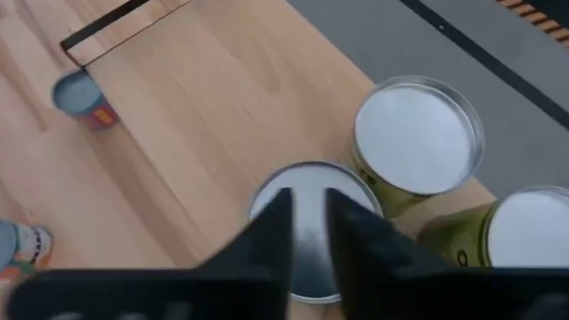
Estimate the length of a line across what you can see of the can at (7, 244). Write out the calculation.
Actual size ≈ 6.1 cm
Edge pixels: (7, 220), (7, 278)
Apparent size = 278 - 220 = 58 px
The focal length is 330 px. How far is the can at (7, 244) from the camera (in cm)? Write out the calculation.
Distance = focal length * actual size / apparent size = 330 * 6.1 / 58 = 34.7 cm
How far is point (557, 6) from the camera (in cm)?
155.5
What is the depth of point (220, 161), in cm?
27.7
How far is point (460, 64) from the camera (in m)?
1.456
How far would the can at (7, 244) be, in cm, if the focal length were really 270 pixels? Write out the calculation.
Distance = focal length * actual size / apparent size = 270 * 6.1 / 58 = 28.4 cm
